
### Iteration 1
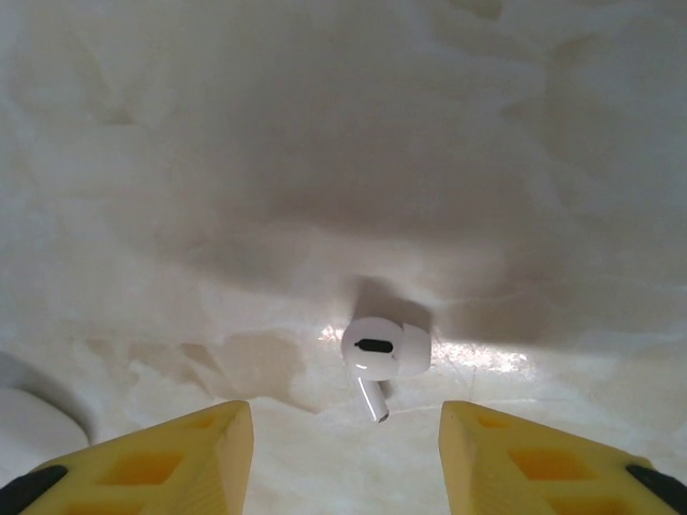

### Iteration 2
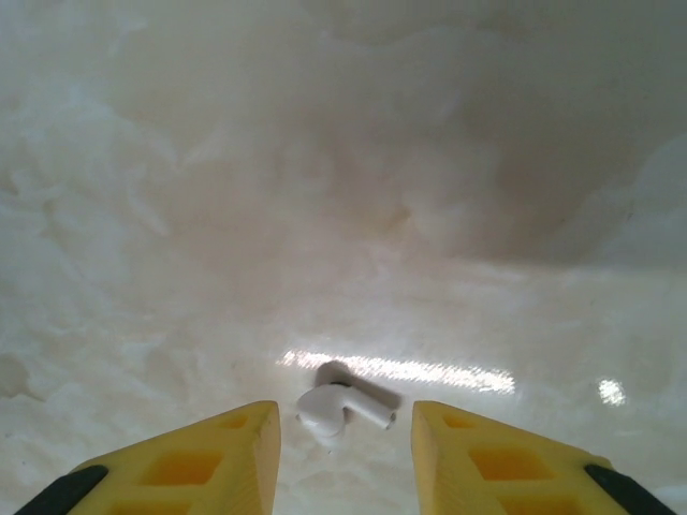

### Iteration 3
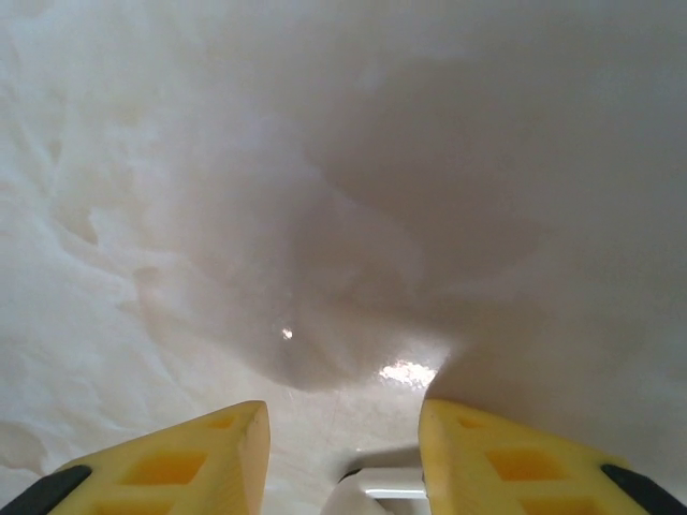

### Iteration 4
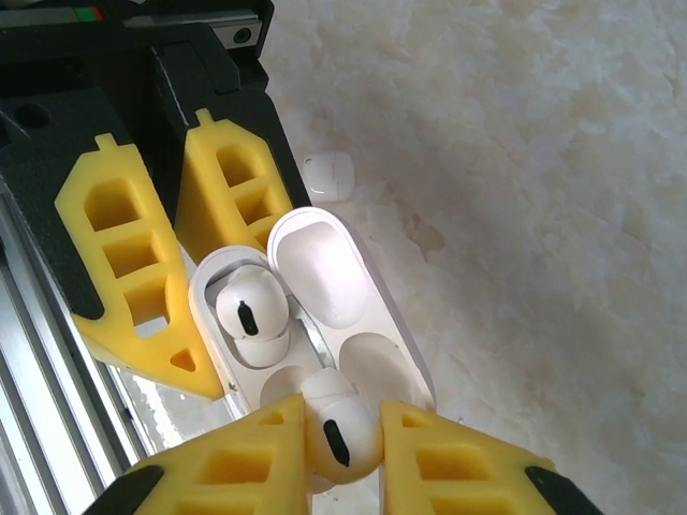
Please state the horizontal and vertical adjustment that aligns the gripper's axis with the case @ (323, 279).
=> I'd say 0.5 cm to the left and 2.7 cm up.
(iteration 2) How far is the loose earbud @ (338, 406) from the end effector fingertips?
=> That's about 5.2 cm.
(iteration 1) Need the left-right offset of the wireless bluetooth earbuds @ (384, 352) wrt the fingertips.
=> That's 0.9 cm to the right.
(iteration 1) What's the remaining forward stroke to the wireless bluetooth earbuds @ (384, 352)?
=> 1.1 cm or so.
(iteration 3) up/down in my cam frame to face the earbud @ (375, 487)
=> Down.
